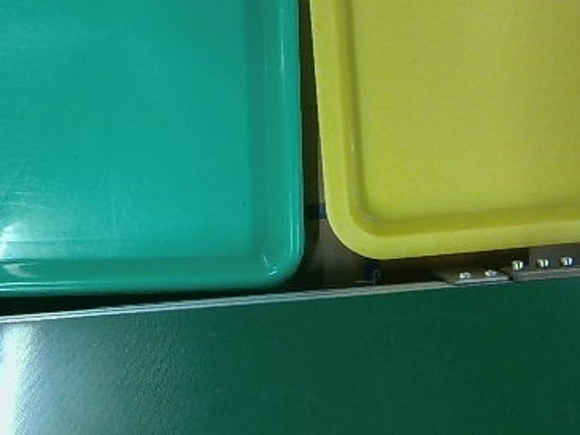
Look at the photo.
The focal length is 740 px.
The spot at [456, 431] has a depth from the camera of 43.5 centimetres.
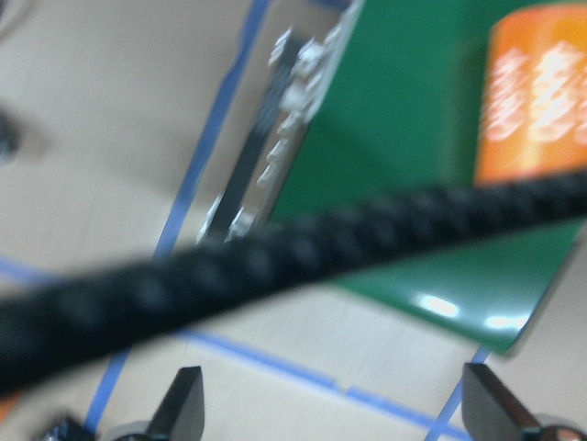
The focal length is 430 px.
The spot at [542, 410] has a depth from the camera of 32.7 centimetres.
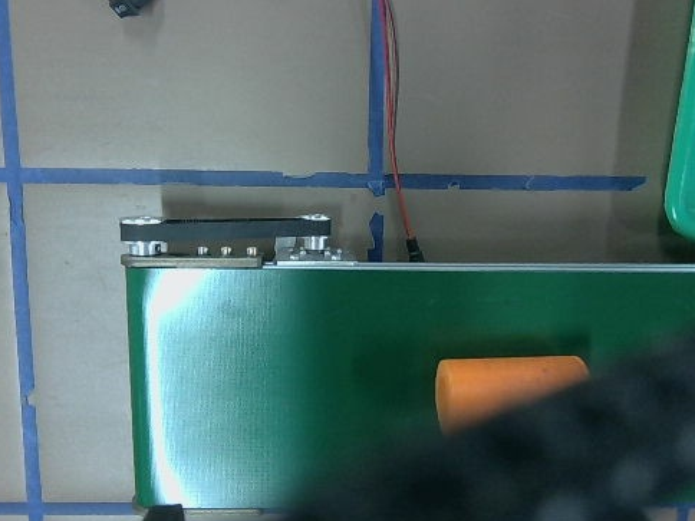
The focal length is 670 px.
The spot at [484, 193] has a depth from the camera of 45.4 centimetres.
